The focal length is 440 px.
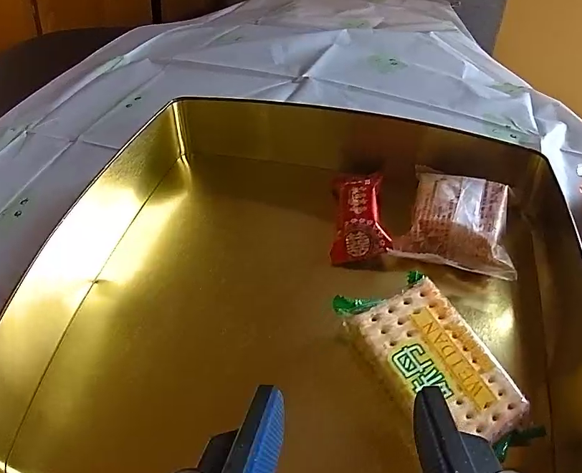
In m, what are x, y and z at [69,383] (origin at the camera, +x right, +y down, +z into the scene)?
(-0.122, 0.075, 0.208)

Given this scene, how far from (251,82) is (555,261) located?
1.099 ft

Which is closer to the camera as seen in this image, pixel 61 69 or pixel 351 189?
pixel 351 189

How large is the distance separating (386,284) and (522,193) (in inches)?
5.05

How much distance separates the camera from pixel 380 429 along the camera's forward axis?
7.52 inches

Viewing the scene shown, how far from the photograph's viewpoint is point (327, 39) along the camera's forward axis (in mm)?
504

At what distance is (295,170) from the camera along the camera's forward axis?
32.9 cm

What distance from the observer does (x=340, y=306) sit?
21.6 cm

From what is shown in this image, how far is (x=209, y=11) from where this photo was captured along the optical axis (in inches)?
51.06

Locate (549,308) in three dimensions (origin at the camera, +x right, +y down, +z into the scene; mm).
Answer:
(150, 40, 225)

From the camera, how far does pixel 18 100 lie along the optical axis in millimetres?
467

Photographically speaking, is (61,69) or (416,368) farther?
(61,69)

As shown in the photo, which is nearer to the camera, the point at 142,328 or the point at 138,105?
the point at 142,328

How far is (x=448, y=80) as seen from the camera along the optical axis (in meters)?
0.455

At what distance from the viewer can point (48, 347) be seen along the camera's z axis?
0.214 meters

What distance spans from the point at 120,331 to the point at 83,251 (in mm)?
54

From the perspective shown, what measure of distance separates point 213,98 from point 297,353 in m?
0.195
